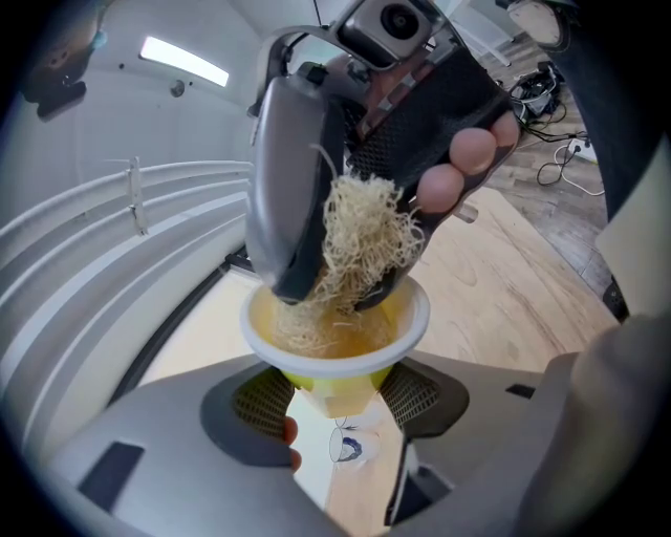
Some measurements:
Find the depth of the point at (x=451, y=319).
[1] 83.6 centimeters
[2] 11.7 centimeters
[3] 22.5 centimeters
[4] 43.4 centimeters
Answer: 3
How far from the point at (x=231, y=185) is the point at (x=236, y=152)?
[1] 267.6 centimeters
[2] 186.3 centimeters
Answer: 2
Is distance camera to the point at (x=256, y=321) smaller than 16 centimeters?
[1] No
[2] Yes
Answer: 2
